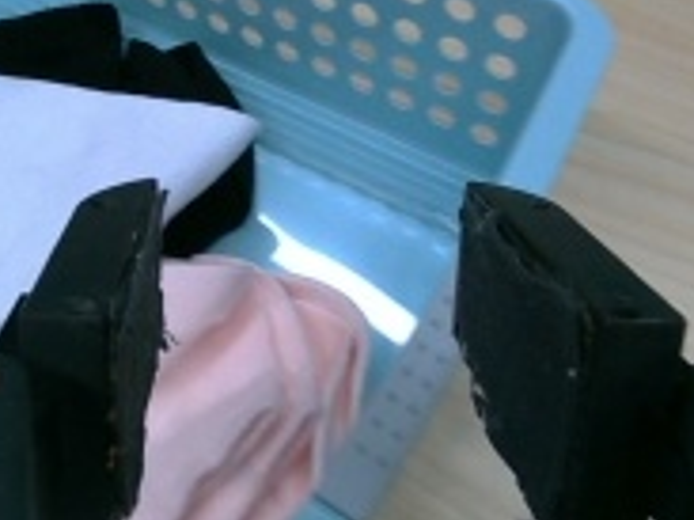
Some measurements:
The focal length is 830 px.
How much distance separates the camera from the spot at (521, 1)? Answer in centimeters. About 22 cm.
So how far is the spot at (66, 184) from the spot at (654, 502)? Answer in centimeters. Looks like 20 cm.
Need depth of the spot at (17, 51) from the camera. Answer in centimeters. About 29 cm from the camera.
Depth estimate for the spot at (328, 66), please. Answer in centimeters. It's about 28 cm away.
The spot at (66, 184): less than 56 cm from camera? Yes
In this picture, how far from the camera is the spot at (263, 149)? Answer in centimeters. The camera is 29 cm from the spot at (263, 149).
